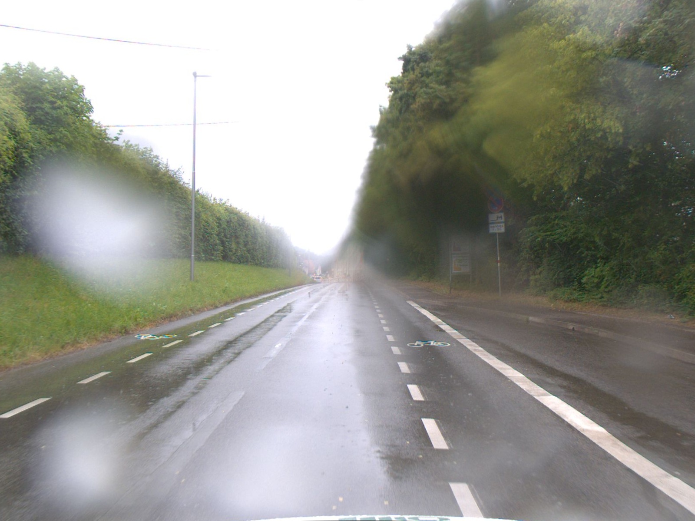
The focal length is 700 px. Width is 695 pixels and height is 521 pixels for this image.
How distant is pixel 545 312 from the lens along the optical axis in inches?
725

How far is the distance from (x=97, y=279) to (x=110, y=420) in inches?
461

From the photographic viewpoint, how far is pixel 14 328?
10925mm

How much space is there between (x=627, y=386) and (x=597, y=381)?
16.5 inches

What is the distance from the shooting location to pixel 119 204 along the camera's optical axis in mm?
22092

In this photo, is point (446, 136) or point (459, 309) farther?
point (446, 136)

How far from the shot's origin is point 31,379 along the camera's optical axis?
10736 millimetres

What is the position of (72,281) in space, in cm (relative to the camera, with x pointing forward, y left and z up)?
(1566, 610, -45)

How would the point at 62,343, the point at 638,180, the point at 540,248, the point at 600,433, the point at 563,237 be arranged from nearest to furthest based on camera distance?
the point at 600,433
the point at 62,343
the point at 638,180
the point at 563,237
the point at 540,248

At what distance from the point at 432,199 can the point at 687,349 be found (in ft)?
70.9

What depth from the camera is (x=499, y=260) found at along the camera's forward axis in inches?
978

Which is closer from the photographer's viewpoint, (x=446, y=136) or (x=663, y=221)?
(x=663, y=221)

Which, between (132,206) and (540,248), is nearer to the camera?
(132,206)

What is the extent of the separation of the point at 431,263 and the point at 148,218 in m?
23.6

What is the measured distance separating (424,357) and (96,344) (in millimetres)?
5968

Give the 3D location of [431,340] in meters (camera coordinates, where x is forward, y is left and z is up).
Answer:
(13.53, -1.62, -1.46)

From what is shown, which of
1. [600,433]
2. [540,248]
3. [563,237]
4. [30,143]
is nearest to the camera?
[600,433]

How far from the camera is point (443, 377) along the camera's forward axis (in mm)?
9163

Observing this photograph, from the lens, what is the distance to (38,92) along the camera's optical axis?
638 inches

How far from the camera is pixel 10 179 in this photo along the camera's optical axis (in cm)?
1481

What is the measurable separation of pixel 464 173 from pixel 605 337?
13.4 metres

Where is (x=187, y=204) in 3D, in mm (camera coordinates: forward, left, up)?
(32204, 7297, 2451)

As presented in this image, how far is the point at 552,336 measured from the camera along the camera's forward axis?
46.5 ft
